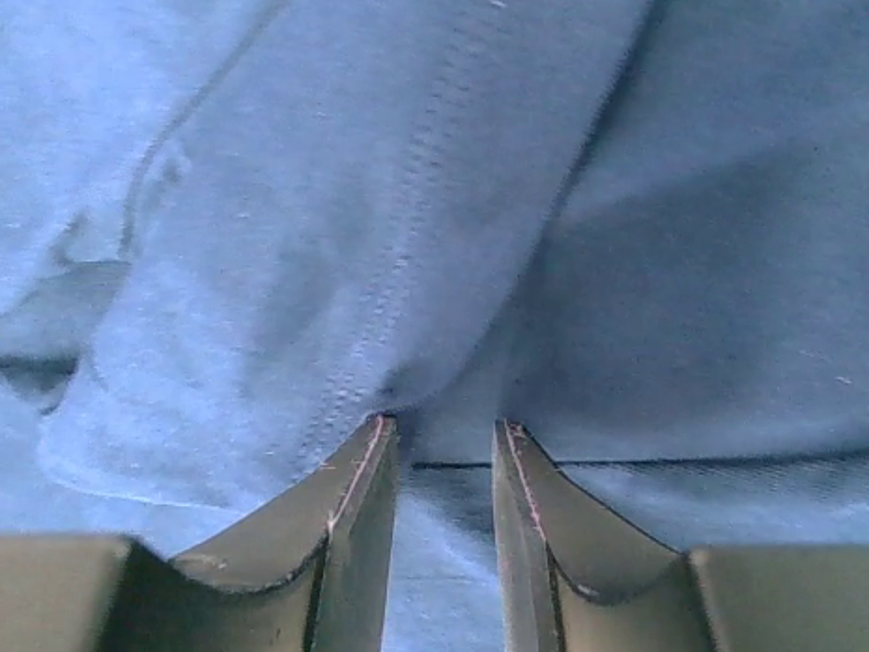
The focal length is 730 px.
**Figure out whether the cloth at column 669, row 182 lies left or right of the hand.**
Right

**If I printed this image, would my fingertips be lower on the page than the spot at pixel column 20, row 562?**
No

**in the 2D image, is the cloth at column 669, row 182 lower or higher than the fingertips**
Higher

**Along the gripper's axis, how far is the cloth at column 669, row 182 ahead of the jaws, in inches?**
0.8 inches

